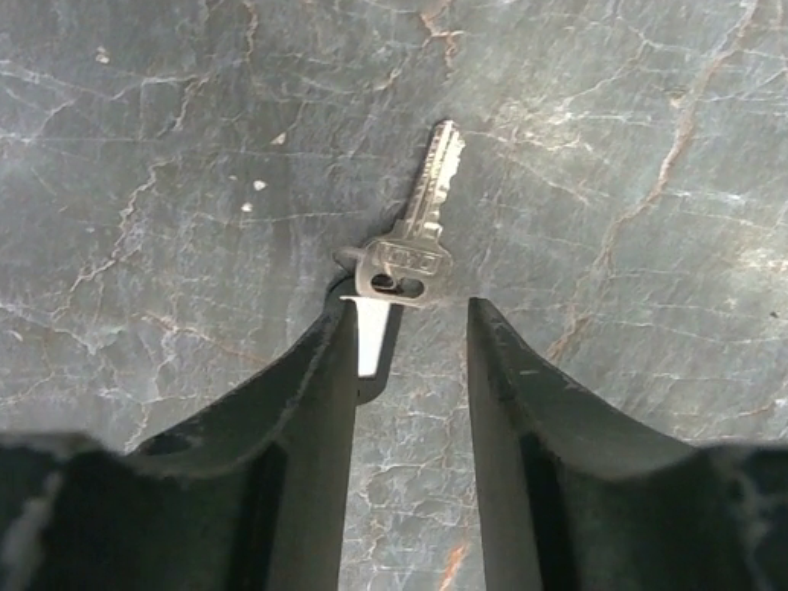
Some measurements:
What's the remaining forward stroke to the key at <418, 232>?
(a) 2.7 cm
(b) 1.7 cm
a
